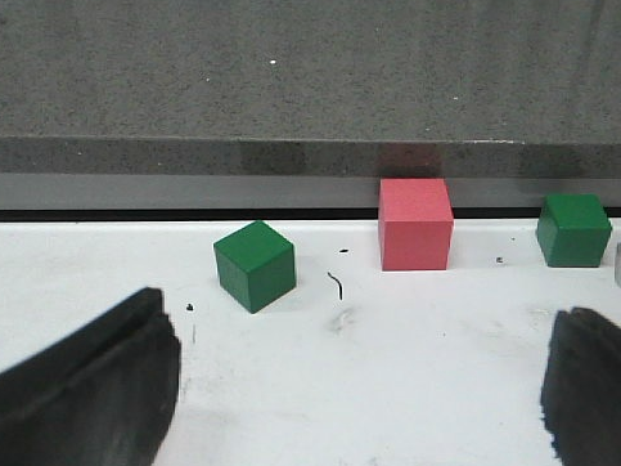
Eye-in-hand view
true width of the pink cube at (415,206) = 64 mm.
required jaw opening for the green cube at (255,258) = 70 mm.
